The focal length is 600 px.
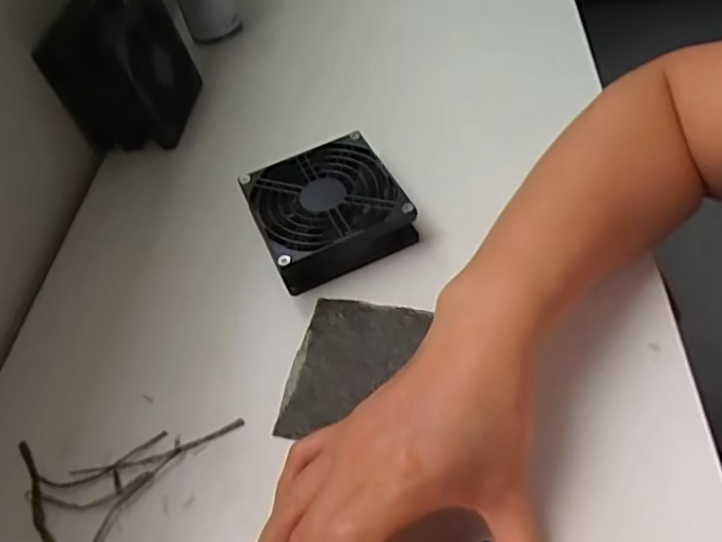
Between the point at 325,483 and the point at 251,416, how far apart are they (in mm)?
87

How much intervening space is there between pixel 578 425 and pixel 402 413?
0.351ft

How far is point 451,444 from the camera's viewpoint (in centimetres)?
24.6

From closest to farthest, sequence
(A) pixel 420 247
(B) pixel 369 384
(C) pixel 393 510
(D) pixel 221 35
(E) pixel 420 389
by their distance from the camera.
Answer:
(C) pixel 393 510
(E) pixel 420 389
(B) pixel 369 384
(A) pixel 420 247
(D) pixel 221 35

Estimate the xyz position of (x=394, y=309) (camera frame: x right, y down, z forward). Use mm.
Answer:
(20, 23, 360)

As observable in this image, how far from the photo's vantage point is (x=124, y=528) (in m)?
0.302

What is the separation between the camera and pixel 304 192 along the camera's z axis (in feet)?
1.292

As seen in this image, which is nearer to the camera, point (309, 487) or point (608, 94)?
point (309, 487)

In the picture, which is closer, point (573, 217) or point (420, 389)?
point (420, 389)

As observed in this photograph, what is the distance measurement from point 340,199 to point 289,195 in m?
0.035

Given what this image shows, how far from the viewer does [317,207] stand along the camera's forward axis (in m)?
0.385

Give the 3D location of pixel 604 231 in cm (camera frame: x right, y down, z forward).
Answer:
(12.2, -2.0, 30.1)

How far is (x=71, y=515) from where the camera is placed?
12.09 inches

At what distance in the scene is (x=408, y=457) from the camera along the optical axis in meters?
0.242

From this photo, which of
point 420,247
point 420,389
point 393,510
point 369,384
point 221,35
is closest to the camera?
point 393,510

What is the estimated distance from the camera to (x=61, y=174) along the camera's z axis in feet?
1.594

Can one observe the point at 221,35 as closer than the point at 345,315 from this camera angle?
No

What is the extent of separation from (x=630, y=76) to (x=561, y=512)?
253 millimetres

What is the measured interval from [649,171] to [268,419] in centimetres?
24.1

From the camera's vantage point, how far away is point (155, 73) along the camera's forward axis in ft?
1.505

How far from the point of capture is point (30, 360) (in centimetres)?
52.6

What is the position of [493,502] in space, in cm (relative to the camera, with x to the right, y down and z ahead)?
(5.6, 9.7, 25.3)

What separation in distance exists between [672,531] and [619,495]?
2.5 cm
